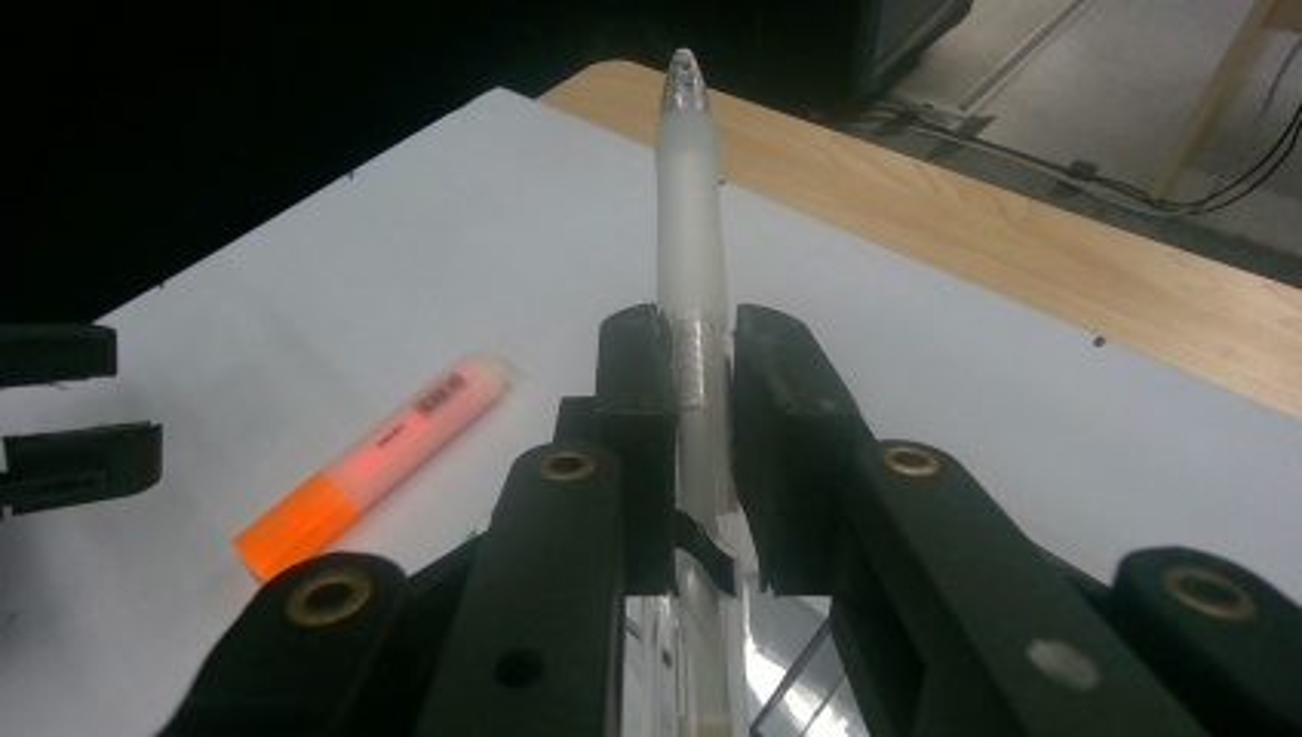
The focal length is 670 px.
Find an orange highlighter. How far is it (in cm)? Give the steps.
Location: (342, 489)
Opposite edges: (359, 443), (392, 484)
Apparent size = √((392 - 359)² + (484 - 443)²) = 53 px
Actual size ≈ 2.1 cm
Depth = focal length · actual size / apparent size = 670 · 2.1 / 53 = 26.5 cm
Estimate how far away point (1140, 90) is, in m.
1.60
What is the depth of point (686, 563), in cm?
8.8
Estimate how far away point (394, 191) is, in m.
0.41
